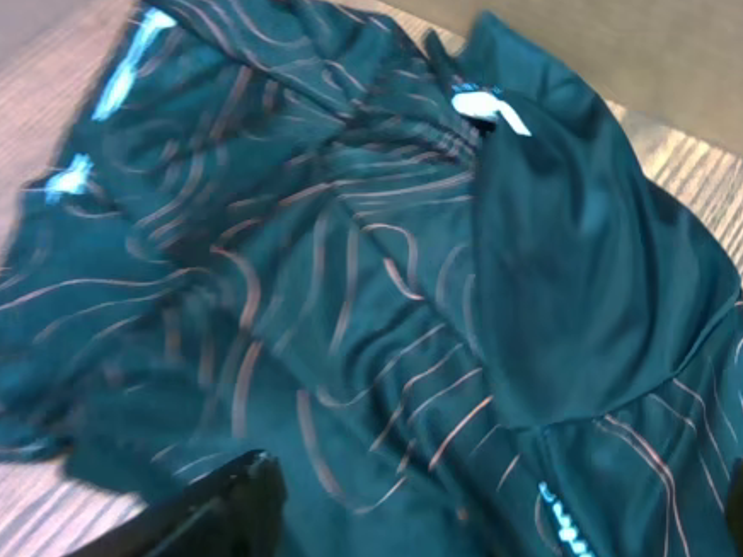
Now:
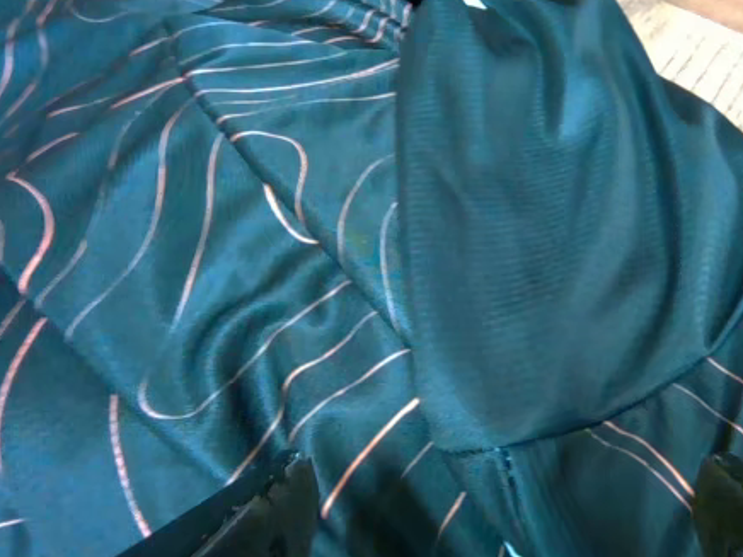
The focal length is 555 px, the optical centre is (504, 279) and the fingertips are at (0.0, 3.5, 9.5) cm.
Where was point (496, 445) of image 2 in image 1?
[538, 426]
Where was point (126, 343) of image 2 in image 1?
[307, 358]
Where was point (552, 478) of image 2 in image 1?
[572, 448]
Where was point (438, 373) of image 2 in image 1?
[502, 382]
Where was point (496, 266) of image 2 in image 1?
[538, 318]
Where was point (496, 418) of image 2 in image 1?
[538, 409]
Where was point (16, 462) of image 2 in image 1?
[249, 428]
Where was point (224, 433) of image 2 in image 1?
[369, 416]
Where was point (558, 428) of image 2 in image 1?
[576, 418]
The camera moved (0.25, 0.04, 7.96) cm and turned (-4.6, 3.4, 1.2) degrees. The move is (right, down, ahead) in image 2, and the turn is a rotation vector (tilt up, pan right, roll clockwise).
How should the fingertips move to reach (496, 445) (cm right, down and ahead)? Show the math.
Match in image 1: (538, 426)
Lens distortion: small
Without the rotation = (538, 426) rotated by (4.6, -3.4, -1.2) degrees = (507, 379)
Shift in y = 379 - 445 = -66 px
Pixels from centre = 379 - 279 = 100 px
Depth = (focal length * move down - pixels from centre * move ahead) / shift = (555 * 0.04 - 100 * 7.96) / (-66) = (22.2 - 796) / (-66) = -773.8 / (-66) = 11.7 cm
Right of the camera = (x - centre x) * depth / focal length = (496 - 504) * 11.7 / 555 = -0.2 cm
Down from the camera = (y - centre y) * depth / focal length = (445 - 279) * 11.7 / 555 = 3.5 cm
Offset = (right, down, depth) - fingertips = (-0.2, 3.5, 11.7) - (0.0, 3.5, 9.5) = (-0.2, 0.0, 2.2) cm
Between the fingers? no
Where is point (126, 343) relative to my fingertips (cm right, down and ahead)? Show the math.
Match in image 1: (307, 358)
Lens distortion: small
Without the rotation = (307, 358) rotated by (4.6, -3.4, -1.2) degrees = (272, 319)
Shift in x = 272 - 126 = 146 px
Pixels from centre = 272 - 504 = -232 px
Depth = (focal length * move right - pixels from centre * move ahead) / shift = (555 * 0.25 - (-232) * 7.96) / 146 = (138.75 - (-1846.72)) / 146 = 1985.47 / 146 = 13.6 cm
Right of the camera = (x - centre x) * depth / focal length = (126 - 504) * 13.6 / 555 = -9.3 cm
Down from the camera = (y - centre y) * depth / focal length = (343 - 279) * 13.6 / 555 = 1.6 cm
Offset = (right, down, depth) - fingertips = (-9.3, 1.6, 13.6) - (0.0, 3.5, 9.5) = (-9.3, -1.9, 4.1) cm
Between the fingers? no
